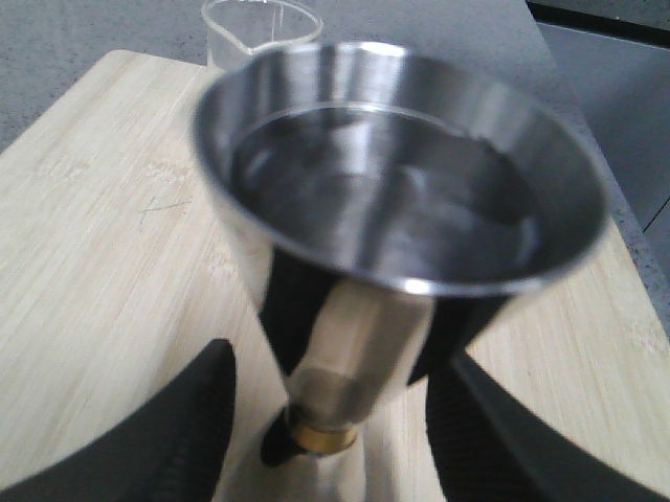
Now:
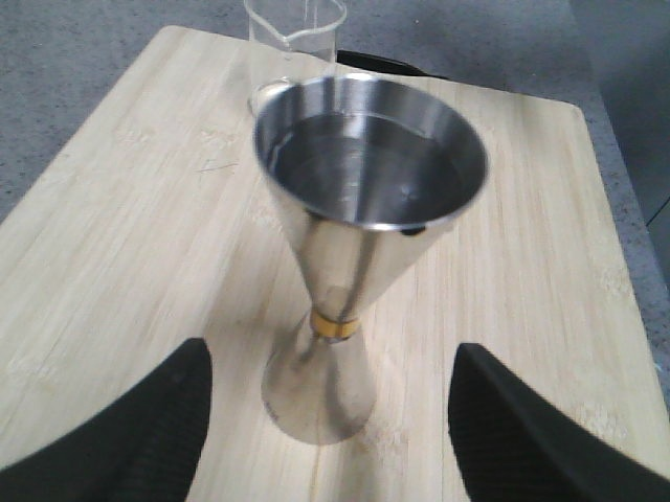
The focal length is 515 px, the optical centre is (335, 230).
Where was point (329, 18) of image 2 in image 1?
[302, 30]
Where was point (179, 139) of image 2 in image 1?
[119, 174]
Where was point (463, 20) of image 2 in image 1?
[441, 53]
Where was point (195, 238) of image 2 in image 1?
[130, 297]
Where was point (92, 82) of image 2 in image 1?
[21, 111]
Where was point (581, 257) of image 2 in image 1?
[606, 308]
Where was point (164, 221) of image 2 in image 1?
[91, 275]
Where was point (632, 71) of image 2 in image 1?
[602, 113]
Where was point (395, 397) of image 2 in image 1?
out of view
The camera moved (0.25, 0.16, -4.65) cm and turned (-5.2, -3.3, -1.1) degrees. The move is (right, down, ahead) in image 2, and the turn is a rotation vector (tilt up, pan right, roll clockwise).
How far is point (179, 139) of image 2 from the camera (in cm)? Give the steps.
In image 1: (119, 174)
Lens distortion: small
Corrected for the turn = (119, 174) rotated by (5.2, 3.3, 1.1) degrees = (152, 124)
Parallax in x = 152 − 179 = -27 px
Pixels from centre = 152 − 335 = -183 px
Depth = (focal length × move right − pixels from centre × move ahead) ÷ parallax = (515 × 0.25 − (-183) × (-4.65)) ÷ (-27) = (128.75 − 850.95) ÷ (-27) = -722.2 ÷ (-27) = 26.7 cm
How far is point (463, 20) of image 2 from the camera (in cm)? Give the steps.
In image 1: (441, 53)
Lens distortion: small
Corrected for the turn = (441, 53) rotated by (5.2, 3.3, 1.1) degrees = (481, -2)
Parallax in y = -2 − 20 = -22 px
Pixels from centre = -2 − 230 = -232 px
Depth = (focal length × move down − pixels from centre × move ahead) ÷ parallax = (515 × 0.16 − (-232) × (-4.65)) ÷ (-22) = (82.4 − 1078.8) ÷ (-22) = -996.4 ÷ (-22) = 45.3 cm
